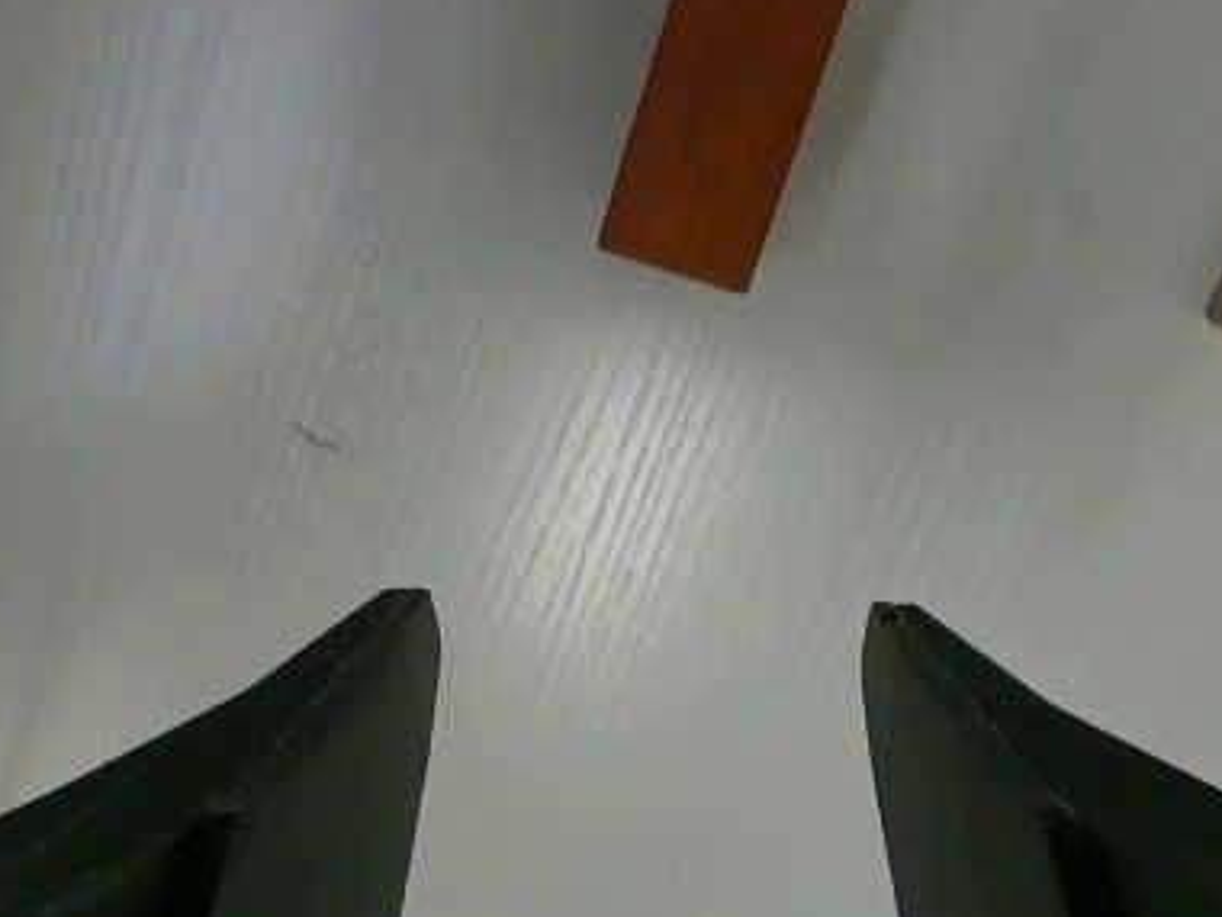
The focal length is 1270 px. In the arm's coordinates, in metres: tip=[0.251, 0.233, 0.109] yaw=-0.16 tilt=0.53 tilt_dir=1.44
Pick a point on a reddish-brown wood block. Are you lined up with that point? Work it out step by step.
Reddish-brown wood block: pixel (754, 14)
Spot straight below the gripper: (653, 369)
Gap right in the picture ≈ 0.018 m
Gap up in the picture ≈ 0.071 m
Picture right, in the arm's axes = (cos(yaw), sin(yaw)) = (cos(-0.16), sin(-0.16)) = (0.987, -0.159)
Picture up, in the arm's axes = (-sin(yaw), cos(yaw)) = (0.159, 0.987)
Move = gap right · picture right + gap up · picture up = 0.018 · (0.987, -0.159) + 0.071 · (0.159, 0.987) = (0.029, 0.067) m
Target = tip + move = (0.251, 0.233) + (0.029, 0.067) = (0.280, 0.300) m
Length of the move = √(0.029² + 0.067²) = 0.073 m
Lined up (within 0.02 m)? 0.073 ≥ 0.02, so no
